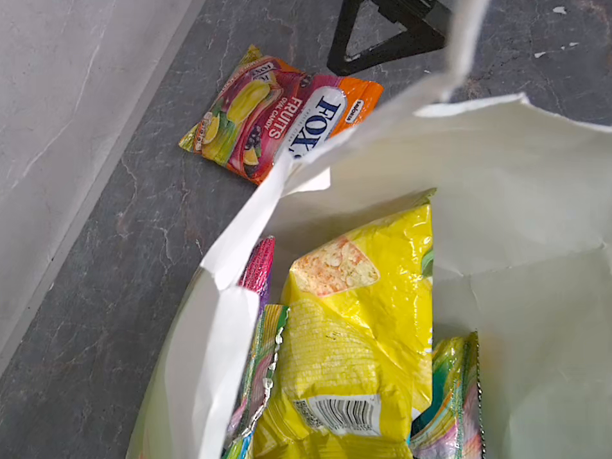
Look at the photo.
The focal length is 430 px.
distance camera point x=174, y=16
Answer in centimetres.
56.9 centimetres.
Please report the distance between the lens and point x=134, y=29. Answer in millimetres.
511 millimetres.
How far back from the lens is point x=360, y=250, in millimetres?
187 millimetres.
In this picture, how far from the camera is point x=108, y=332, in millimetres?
397 millimetres.
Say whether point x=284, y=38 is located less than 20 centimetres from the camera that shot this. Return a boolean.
False
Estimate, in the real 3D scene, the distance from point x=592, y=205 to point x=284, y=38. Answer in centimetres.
38.7 centimetres.
